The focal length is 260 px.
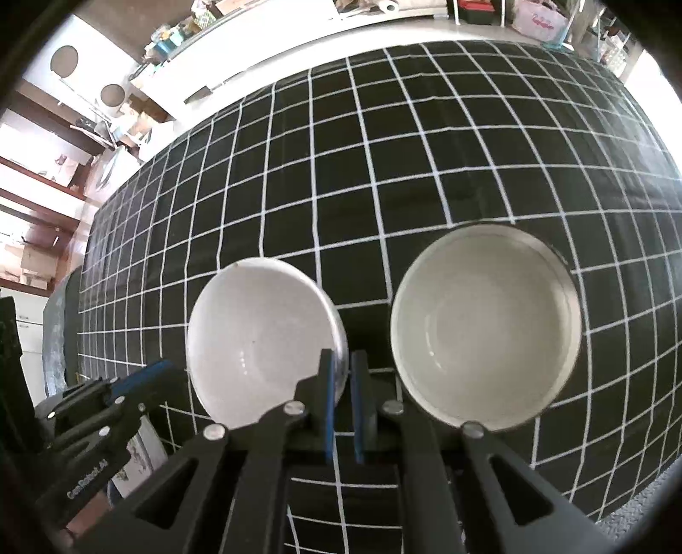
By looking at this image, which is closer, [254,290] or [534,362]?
[534,362]

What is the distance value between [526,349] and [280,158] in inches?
10.47

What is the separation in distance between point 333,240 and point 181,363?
0.678ft

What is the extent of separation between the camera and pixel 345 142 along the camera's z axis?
220mm

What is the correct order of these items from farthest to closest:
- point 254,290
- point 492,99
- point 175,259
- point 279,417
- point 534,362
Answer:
point 175,259, point 492,99, point 254,290, point 534,362, point 279,417

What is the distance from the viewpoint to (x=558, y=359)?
97 mm

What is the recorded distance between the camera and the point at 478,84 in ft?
0.62

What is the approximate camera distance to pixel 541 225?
0.16 meters

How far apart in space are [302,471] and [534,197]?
0.30 metres

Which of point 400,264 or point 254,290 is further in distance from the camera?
point 400,264

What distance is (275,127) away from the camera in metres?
0.25

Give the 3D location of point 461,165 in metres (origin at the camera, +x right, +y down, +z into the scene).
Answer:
(0.100, -0.103, 0.184)

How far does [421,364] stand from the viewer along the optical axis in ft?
0.43

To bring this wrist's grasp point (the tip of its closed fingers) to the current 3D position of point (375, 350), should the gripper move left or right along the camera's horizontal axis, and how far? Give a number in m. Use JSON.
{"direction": "right", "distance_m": 0.022}

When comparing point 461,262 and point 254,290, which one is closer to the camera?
point 461,262

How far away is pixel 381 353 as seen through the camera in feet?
0.59

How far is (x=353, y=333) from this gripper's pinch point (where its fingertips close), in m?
0.06

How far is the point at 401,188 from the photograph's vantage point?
0.643 feet

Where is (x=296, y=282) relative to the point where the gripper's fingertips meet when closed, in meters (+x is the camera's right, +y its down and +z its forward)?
(-0.025, -0.040, 0.007)

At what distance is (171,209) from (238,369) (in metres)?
0.26

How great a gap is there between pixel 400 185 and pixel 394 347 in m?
0.14

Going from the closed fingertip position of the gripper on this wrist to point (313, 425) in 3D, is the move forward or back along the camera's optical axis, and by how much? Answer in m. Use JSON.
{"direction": "back", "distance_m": 0.055}

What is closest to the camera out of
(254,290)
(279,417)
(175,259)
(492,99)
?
(279,417)

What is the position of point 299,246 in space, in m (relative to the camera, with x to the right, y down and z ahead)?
(-0.036, -0.036, 0.214)

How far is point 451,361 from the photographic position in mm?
137

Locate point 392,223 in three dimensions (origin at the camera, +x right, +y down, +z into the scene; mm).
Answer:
(39, -50, 194)

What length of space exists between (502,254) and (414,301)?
5.7cm
